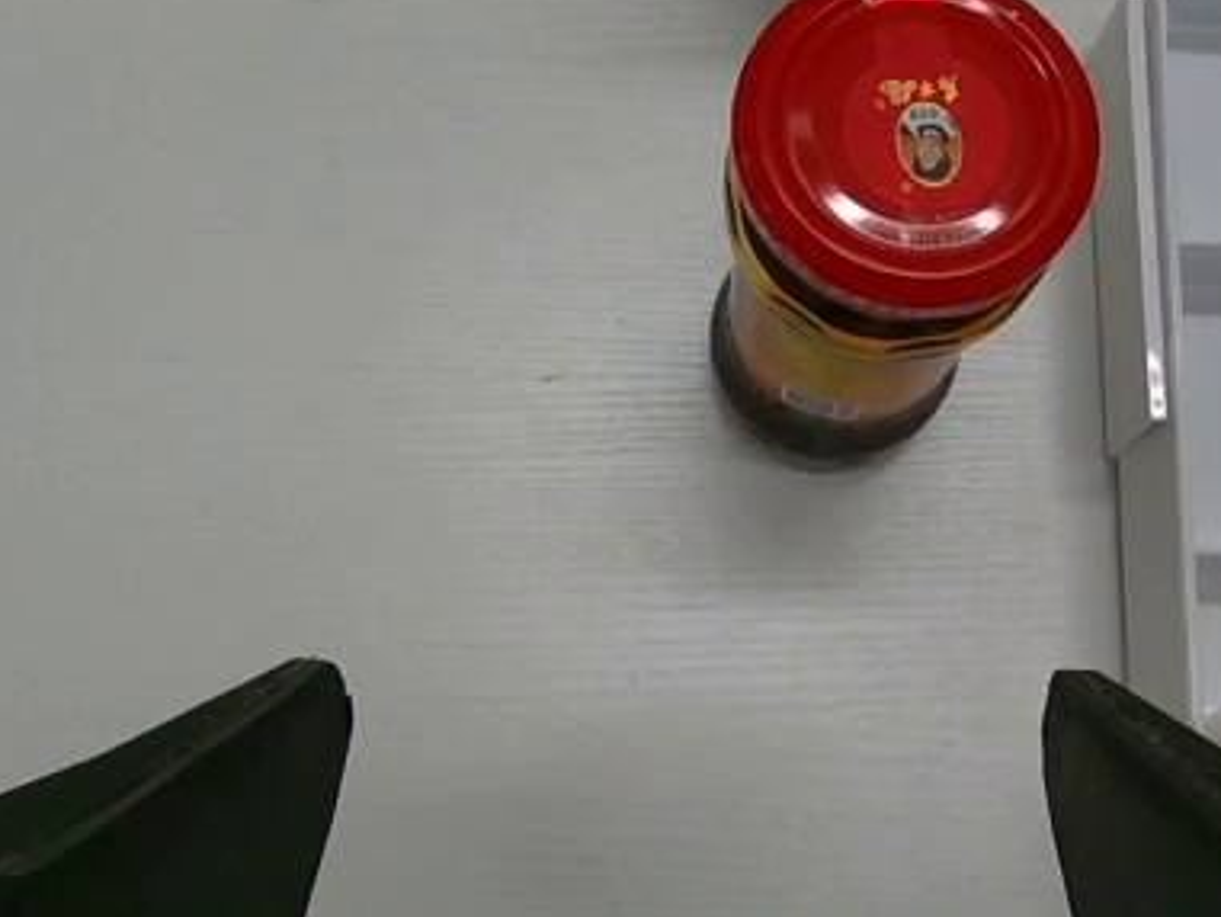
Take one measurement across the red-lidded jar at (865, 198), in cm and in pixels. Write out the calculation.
Real size ≈ 6.1 cm
Edges: (735, 103), (1015, 307)
Size in the image = √((1015 − 735)² + (307 − 103)²) = 346 px
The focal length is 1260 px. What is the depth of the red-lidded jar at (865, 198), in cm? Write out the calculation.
Depth = focal length × real size / size in the image = 1260 × 6.1 / 346 = 22.2 cm
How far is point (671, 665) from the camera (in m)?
0.337
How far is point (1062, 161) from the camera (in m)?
0.219
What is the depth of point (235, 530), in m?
0.338
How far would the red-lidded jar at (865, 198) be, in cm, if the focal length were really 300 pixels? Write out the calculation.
Depth = focal length × real size / size in the image = 300 × 6.1 / 346 = 5.3 cm
